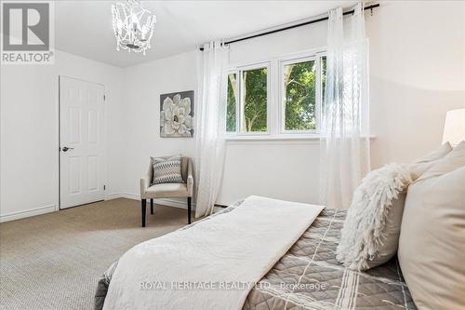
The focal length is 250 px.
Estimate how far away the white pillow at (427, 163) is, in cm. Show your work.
Edge pixels: (409, 174), (449, 142)
Physical size ≈ 22.3 cm
Size in pixels = √((449 - 409)² + (174 - 142)²) = 51 px
Distance from the camera = focal length × physical size / size in pixels = 250 × 22.3 / 51 = 109.3 cm
